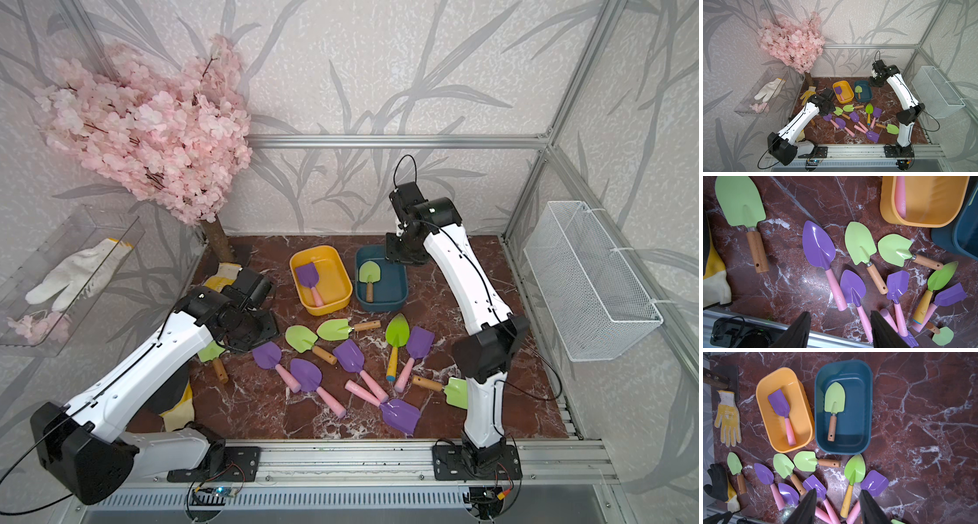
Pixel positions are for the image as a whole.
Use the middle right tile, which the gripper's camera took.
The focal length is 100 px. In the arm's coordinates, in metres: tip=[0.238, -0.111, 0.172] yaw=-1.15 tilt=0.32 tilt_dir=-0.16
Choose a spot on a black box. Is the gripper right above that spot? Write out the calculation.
Black box: pixel (741, 333)
Spot straight below the gripper: (829, 270)
Offset right in the image ≈ -0.218 m
Offset up in the image ≈ -0.142 m
Image right, in the arm's axes = (cos(yaw), sin(yaw)) = (cos(-1.15), sin(-1.15)) = (0.408, -0.913)
Image up, in the arm's axes = (-sin(yaw), cos(yaw)) = (0.913, 0.408)
Move = offset right × image right + offset up × image up = -0.218 × (0.408, -0.913) + (-0.142) × (0.913, 0.408) = (-0.219, 0.141) m
Target = tip + move = (0.238, -0.111) + (-0.219, 0.141) = (0.019, 0.030) m
Distance to move = √((-0.219)² + 0.141²) = 0.260 m
Lined up (within 0.02 m)? 0.260 ≥ 0.02, so no
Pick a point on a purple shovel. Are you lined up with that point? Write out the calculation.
Purple shovel: pixel (818, 246)
Spot straight below the gripper: (829, 270)
Offset right in the image ≈ -0.023 m
Offset up in the image ≈ 0.056 m
Image right, in the arm's axes = (cos(yaw), sin(yaw)) = (cos(-1.15), sin(-1.15)) = (0.408, -0.913)
Image up, in the arm's axes = (-sin(yaw), cos(yaw)) = (0.913, 0.408)
Move = offset right × image right + offset up × image up = -0.023 × (0.408, -0.913) + 0.056 × (0.913, 0.408) = (0.042, 0.044) m
Target = tip + move = (0.238, -0.111) + (0.042, 0.044) = (0.280, -0.067) m
Distance to move = √(0.042² + 0.044²) = 0.061 m
Lined up (within 0.02 m)? 0.061 ≥ 0.02, so no
